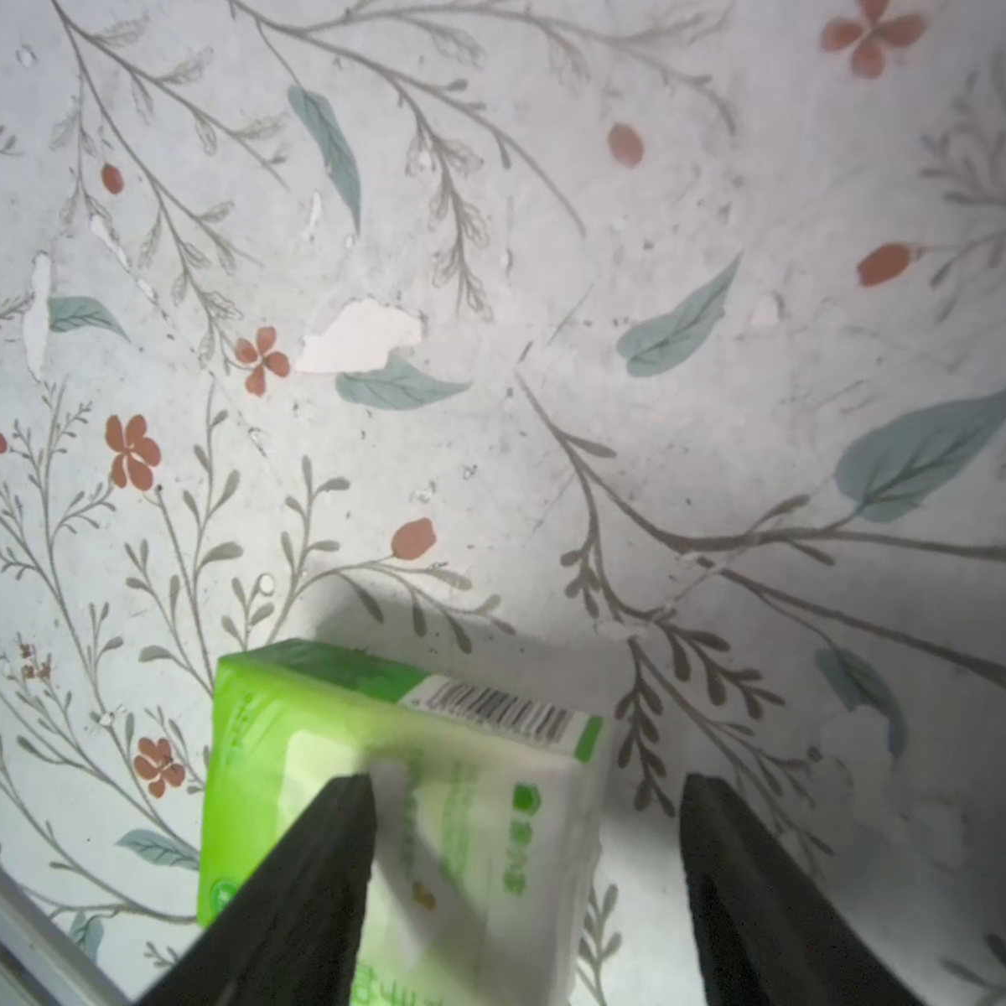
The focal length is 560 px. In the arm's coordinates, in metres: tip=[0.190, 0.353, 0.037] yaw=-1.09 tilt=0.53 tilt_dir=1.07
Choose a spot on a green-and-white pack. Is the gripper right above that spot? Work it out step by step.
Green-and-white pack: at (484, 766)
Going straight down, the gripper lands at: (527, 814)
Offset right in the image ≈ -0.005 m
Offset up in the image ≈ 0.010 m
Image right, in the arm's axes = (cos(yaw), sin(yaw)) = (cos(-1.09), sin(-1.09)) = (0.462, -0.887)
Image up, in the arm's axes = (-sin(yaw), cos(yaw)) = (0.887, 0.462)
Move = offset right * image right + offset up * image up = -0.005 * (0.462, -0.887) + 0.010 * (0.887, 0.462) = (0.007, 0.009) m
New position = tip + move = (0.190, 0.353) + (0.007, 0.009) = (0.197, 0.362) m
Length of the move = sqrt(0.007^2 + 0.009^2) = 0.011 m
Lined up (within 0.02 m)? 0.011 < 0.02, so yes
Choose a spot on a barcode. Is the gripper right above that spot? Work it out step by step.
Barcode: at (478, 703)
Going straight down, the gripper lands at: (527, 814)
Offset right in the image ≈ -0.014 m
Offset up in the image ≈ 0.013 m
Image right, in the arm's axes = (cos(yaw), sin(yaw)) = (cos(-1.09), sin(-1.09)) = (0.462, -0.887)
Image up, in the arm's axes = (-sin(yaw), cos(yaw)) = (0.887, 0.462)
Move = offset right * image right + offset up * image up = -0.014 * (0.462, -0.887) + 0.013 * (0.887, 0.462) = (0.005, 0.018) m
New position = tip + move = (0.190, 0.353) + (0.005, 0.018) = (0.195, 0.371) m
Length of the move = sqrt(0.005^2 + 0.018^2) = 0.019 m
Lined up (within 0.02 m)? 0.019 < 0.02, so yes
